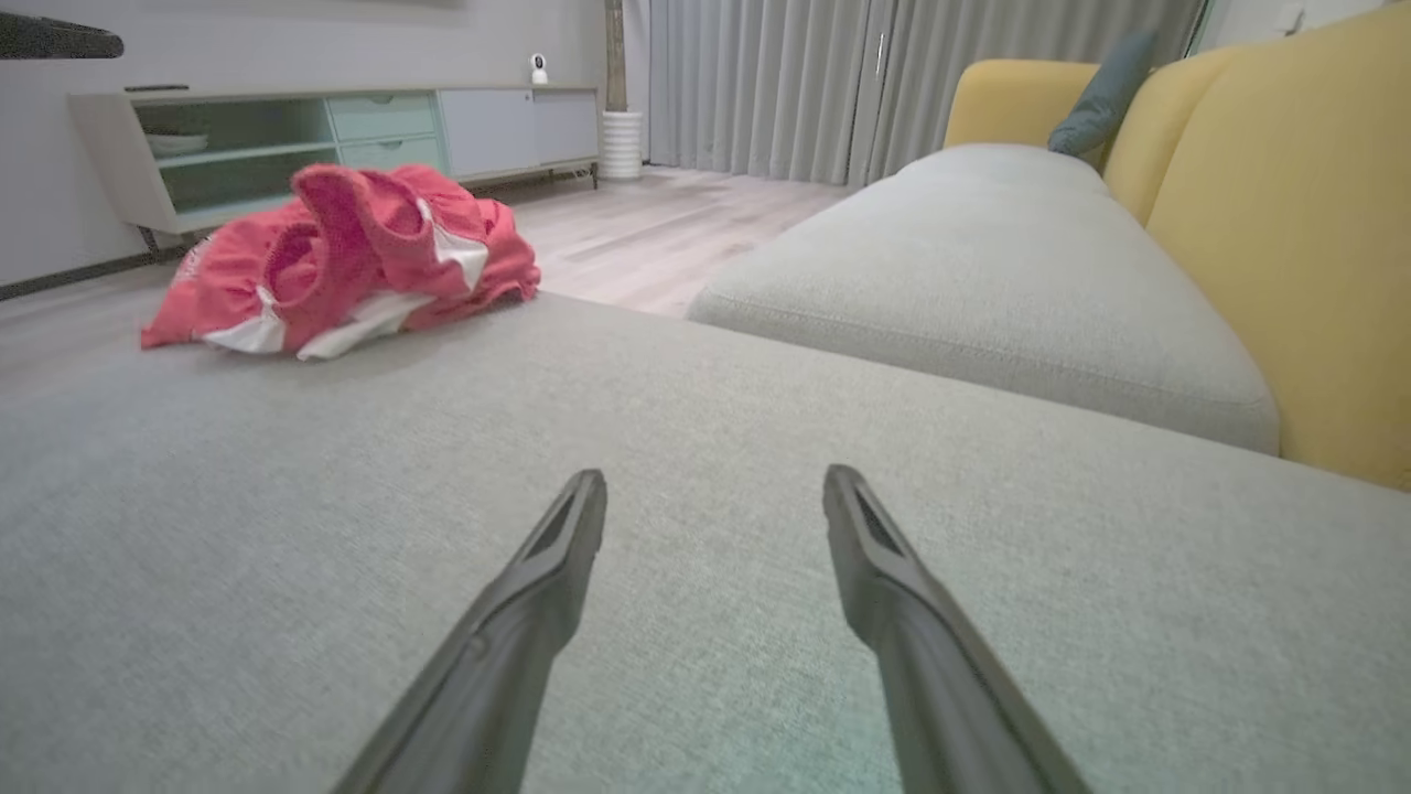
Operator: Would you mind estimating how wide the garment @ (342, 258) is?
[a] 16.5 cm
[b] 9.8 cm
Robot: [b] 9.8 cm
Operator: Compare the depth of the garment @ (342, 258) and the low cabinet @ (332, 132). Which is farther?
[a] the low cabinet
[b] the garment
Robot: [a] the low cabinet
